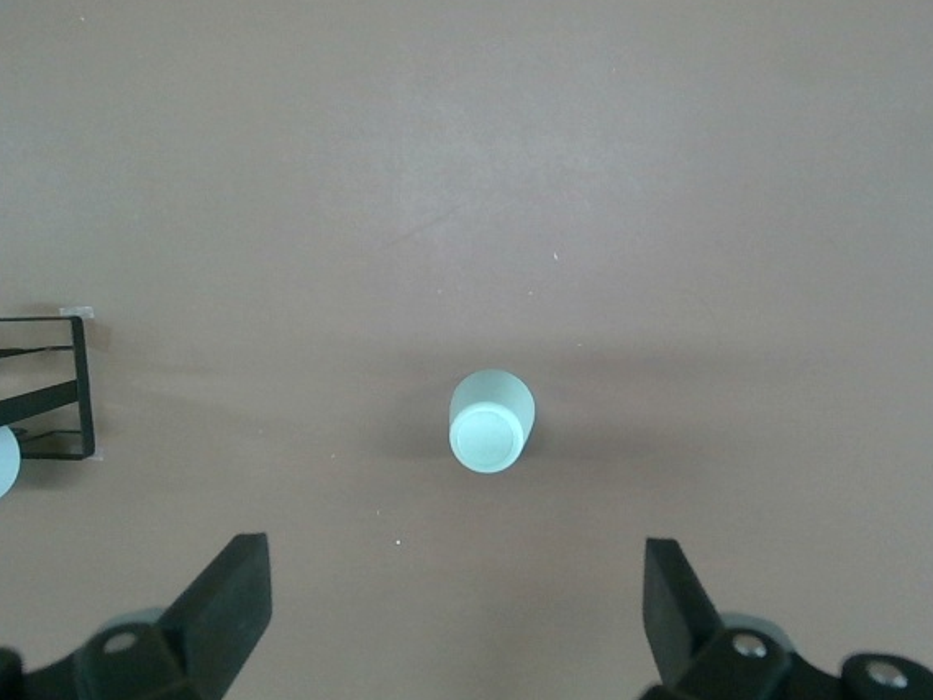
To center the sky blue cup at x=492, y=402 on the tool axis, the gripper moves 0.4 cm to the right and 3.9 cm down.
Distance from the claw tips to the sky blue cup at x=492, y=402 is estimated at 32.2 cm.
